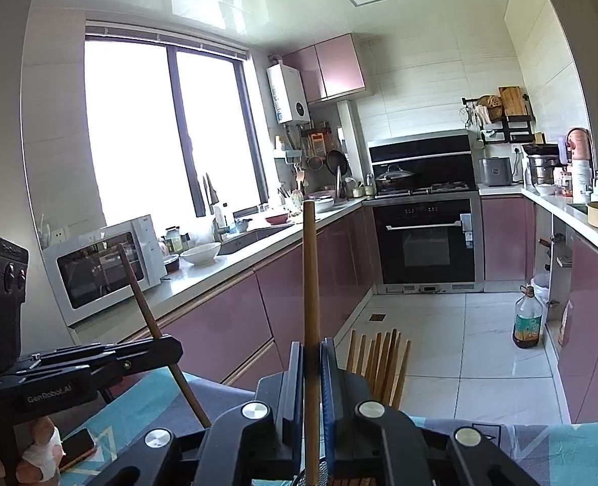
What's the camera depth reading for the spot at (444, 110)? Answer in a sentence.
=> The spot at (444, 110) has a depth from the camera of 7.5 feet.
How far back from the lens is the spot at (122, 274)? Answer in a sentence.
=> The range from the camera to the spot at (122, 274) is 3.0 feet.
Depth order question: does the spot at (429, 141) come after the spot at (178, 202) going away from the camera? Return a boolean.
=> True
